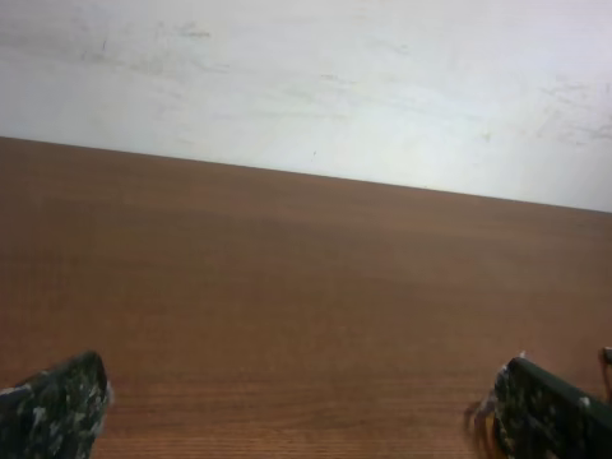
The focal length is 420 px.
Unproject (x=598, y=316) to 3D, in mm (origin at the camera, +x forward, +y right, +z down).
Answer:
(450, 325, 97)

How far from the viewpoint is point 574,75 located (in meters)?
0.613

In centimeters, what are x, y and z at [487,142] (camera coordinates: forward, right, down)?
(65.2, 28.9, -13.9)

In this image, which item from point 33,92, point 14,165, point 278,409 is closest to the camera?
point 278,409

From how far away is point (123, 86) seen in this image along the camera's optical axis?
545 mm

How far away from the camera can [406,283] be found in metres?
0.438

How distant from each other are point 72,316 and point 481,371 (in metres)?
0.332

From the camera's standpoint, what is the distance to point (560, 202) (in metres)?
0.730

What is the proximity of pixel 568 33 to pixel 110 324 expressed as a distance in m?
0.684

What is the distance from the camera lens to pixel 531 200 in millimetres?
720

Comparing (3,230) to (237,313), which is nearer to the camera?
(237,313)

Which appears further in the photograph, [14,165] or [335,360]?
[14,165]

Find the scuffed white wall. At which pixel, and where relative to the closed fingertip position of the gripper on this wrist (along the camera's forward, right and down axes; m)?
(311,88), offset (0.482, 0.008, -0.230)

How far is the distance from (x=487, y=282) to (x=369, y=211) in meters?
0.180

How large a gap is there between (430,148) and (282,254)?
0.338 metres

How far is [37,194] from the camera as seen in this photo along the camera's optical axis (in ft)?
1.483

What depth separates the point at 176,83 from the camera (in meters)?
0.553

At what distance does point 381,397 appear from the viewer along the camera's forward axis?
0.304 metres
